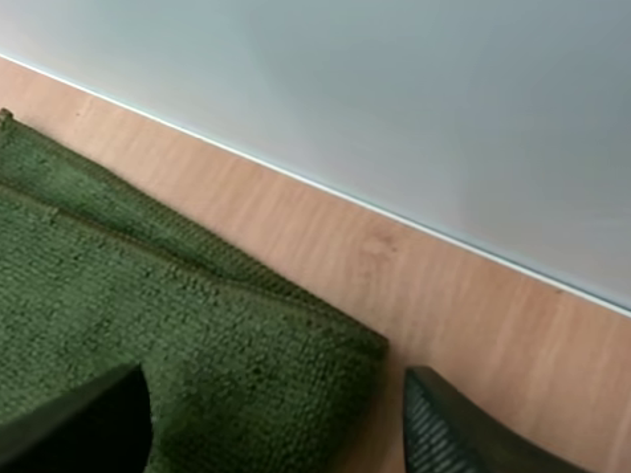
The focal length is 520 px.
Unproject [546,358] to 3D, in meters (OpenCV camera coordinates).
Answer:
(0.055, 0.029, 0.119)

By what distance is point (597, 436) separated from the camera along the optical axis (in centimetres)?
11.0

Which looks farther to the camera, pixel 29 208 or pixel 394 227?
pixel 29 208

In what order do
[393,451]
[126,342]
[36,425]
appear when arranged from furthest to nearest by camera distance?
[126,342]
[393,451]
[36,425]

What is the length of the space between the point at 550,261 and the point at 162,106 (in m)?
0.13

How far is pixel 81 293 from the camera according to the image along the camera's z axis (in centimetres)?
15.6

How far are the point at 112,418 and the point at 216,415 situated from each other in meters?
0.03

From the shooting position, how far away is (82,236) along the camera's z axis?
0.17m

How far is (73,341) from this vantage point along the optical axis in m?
0.15

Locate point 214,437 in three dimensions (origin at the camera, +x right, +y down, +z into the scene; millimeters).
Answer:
(-25, 49, 125)

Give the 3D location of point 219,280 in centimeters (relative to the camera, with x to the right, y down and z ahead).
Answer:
(-2.7, 1.2, 14.4)

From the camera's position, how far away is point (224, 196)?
0.17 m

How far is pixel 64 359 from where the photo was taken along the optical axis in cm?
14.8

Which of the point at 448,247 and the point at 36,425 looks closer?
the point at 36,425

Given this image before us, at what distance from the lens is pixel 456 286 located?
0.13 meters

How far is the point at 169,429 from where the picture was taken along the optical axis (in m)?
0.13

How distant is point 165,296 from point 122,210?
4.5 centimetres

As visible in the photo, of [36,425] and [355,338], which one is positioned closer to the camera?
[36,425]

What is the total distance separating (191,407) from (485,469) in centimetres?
8.3

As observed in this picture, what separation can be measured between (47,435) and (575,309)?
0.372 ft

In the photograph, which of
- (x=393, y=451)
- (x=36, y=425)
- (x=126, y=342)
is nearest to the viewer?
(x=36, y=425)

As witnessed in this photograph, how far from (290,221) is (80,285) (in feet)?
0.22

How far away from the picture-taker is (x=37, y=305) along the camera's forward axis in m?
0.16
